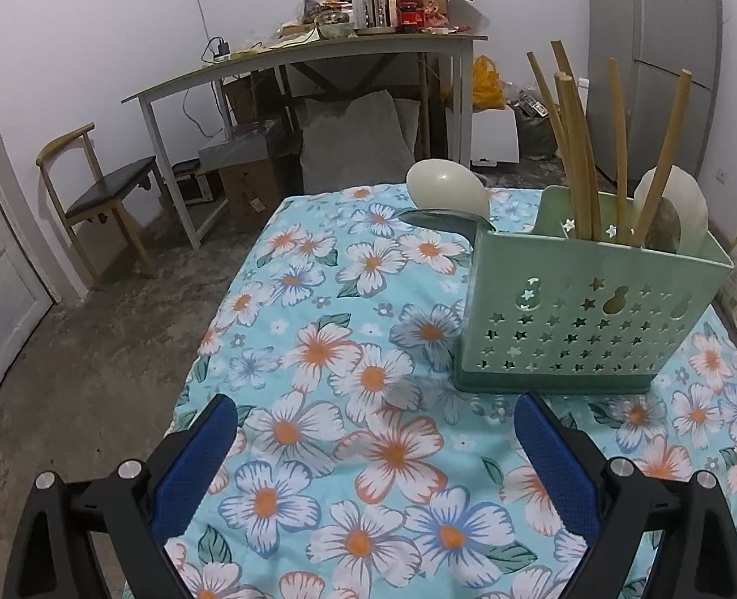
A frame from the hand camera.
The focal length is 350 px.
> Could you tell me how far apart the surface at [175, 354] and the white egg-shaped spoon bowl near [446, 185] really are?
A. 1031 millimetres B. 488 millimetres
A
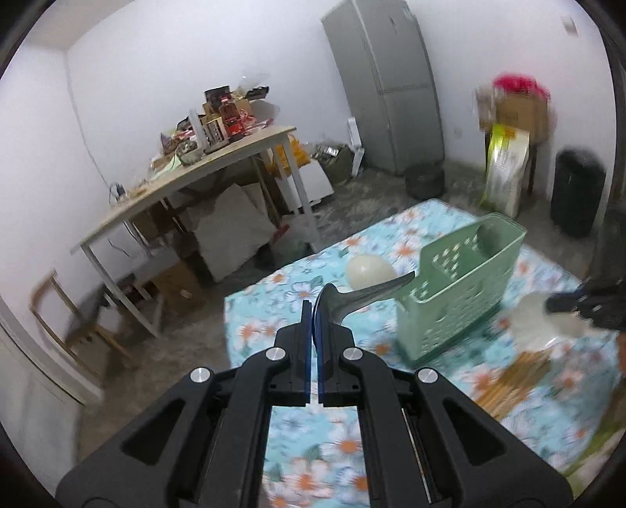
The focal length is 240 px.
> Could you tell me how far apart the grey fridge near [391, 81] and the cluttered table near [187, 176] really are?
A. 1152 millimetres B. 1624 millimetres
B
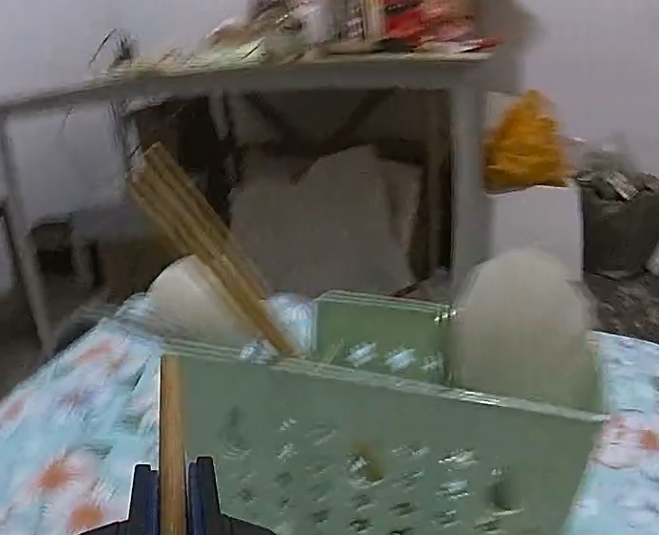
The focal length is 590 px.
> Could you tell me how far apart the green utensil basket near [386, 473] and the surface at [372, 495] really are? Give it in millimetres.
15 millimetres
